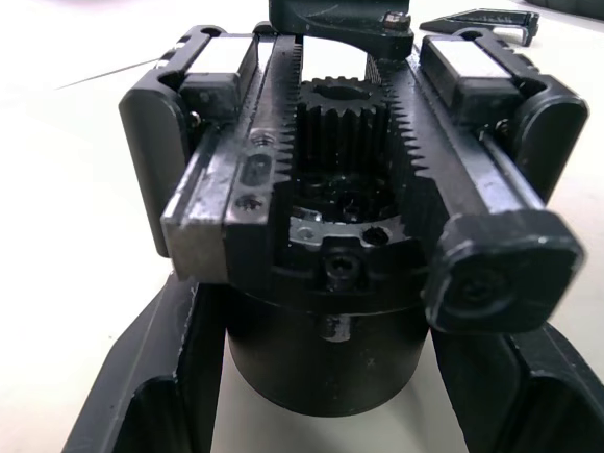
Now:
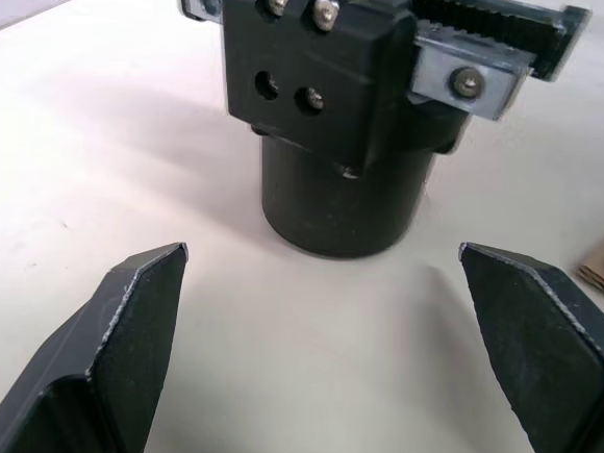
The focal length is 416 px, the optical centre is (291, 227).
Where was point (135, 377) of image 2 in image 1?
on the gripper
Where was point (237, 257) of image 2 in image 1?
hidden
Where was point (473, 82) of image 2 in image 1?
moved
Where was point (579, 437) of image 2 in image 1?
on the gripper
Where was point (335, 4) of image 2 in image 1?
moved
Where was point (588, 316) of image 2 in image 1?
on the gripper
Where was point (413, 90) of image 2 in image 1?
moved
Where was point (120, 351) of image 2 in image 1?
on the gripper
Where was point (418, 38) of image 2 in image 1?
moved
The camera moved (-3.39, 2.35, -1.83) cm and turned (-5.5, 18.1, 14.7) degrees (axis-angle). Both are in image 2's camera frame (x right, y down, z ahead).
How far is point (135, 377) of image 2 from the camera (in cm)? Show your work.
Same point in image 1: it moves with the camera, so can't triangulate
Estimated depth ≈ 6.9 cm
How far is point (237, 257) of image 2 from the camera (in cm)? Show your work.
Same point in image 1: hidden, so can't triangulate
Estimated depth ≈ 11.8 cm
